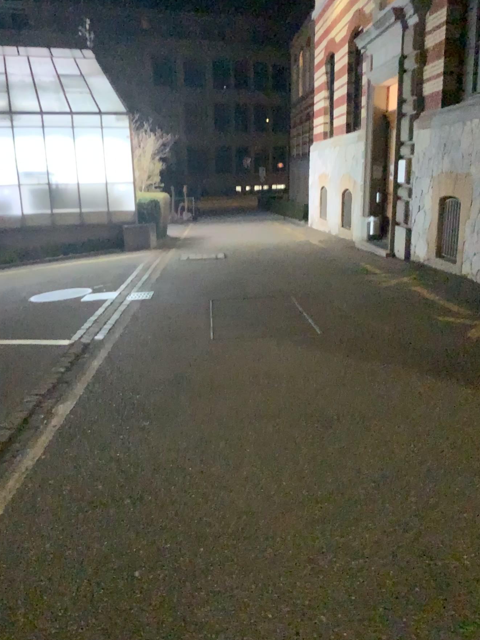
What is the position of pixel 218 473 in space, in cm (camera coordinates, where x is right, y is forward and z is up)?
(-12, 314, -83)

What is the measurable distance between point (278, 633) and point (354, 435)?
1685 mm

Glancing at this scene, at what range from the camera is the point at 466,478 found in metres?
2.96

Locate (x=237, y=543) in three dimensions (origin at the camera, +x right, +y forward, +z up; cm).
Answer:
(-1, 250, -97)

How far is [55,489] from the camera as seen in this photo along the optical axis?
3.05 meters

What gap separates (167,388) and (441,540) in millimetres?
2487

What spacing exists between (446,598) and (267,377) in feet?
8.47

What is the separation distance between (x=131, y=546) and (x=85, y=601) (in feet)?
1.17

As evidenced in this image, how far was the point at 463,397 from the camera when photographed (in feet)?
13.1

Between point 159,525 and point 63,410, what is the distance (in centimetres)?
177

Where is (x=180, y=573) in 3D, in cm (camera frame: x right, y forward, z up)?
(-24, 233, -102)

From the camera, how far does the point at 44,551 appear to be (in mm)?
2509

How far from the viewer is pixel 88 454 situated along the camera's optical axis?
346 cm

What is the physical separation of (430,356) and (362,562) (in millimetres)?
2851

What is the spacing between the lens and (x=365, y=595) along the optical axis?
2.16 metres

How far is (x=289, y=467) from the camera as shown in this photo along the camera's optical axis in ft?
10.4

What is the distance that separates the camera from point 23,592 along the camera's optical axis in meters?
2.26

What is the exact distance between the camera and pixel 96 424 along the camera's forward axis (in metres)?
3.89
